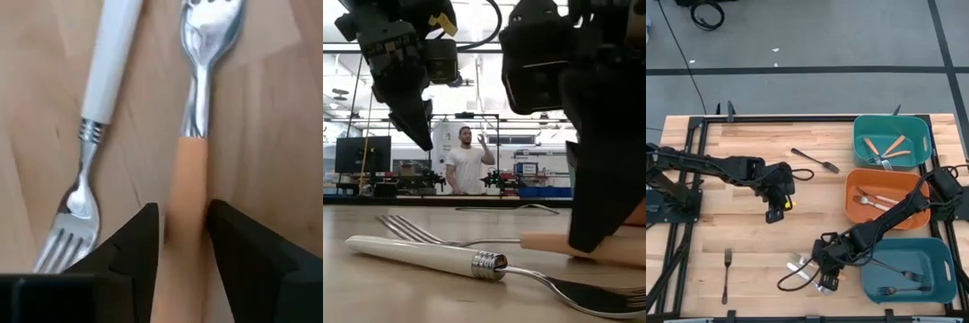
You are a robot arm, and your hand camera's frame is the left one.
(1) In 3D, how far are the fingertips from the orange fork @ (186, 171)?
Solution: 2.7 centimetres
